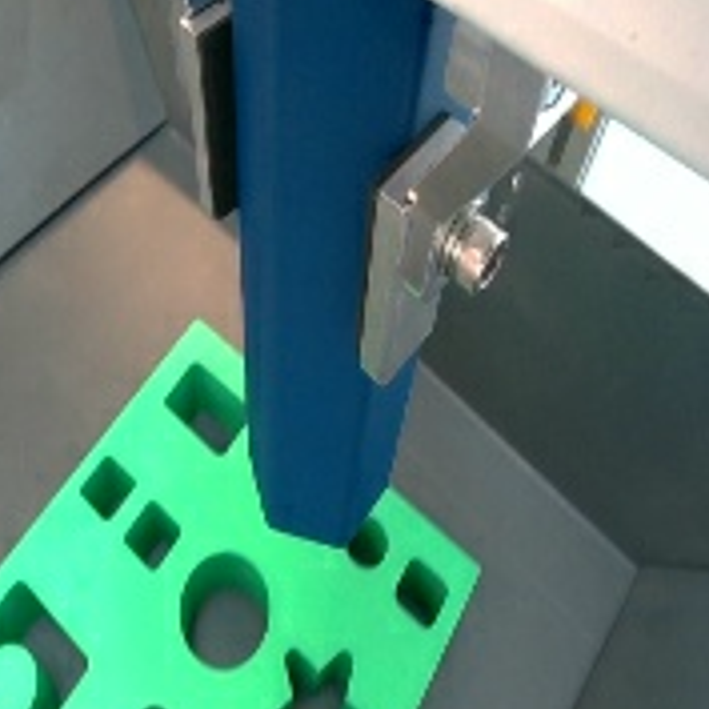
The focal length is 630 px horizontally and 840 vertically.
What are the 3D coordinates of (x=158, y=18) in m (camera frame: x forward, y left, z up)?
(0.537, 0.173, 0.223)

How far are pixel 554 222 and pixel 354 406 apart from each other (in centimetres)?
27.4

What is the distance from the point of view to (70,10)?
20.92 inches

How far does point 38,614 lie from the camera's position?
14.69 inches

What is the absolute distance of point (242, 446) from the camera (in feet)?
1.318

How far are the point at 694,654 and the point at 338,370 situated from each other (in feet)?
1.110

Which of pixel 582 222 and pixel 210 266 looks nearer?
pixel 582 222

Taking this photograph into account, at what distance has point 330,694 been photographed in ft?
1.264

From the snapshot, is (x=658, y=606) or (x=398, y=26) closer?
(x=398, y=26)

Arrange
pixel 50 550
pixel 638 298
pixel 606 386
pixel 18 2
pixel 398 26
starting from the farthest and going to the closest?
pixel 18 2 → pixel 606 386 → pixel 638 298 → pixel 50 550 → pixel 398 26

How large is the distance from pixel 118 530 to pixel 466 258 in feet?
1.034

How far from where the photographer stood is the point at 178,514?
1.233ft

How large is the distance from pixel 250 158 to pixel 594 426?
14.29 inches

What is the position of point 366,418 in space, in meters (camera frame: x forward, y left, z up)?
(0.161, -0.003, -0.012)

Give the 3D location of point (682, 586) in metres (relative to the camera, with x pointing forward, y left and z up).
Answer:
(0.425, -0.211, -0.113)

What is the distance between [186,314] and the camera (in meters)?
0.500

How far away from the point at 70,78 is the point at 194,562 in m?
0.360

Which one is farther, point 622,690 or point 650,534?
point 650,534

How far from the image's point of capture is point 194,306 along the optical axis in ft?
1.653

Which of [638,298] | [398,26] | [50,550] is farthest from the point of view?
[638,298]

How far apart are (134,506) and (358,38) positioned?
1.056ft

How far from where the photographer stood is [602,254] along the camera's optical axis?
0.386m

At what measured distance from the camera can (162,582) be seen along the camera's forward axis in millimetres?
357
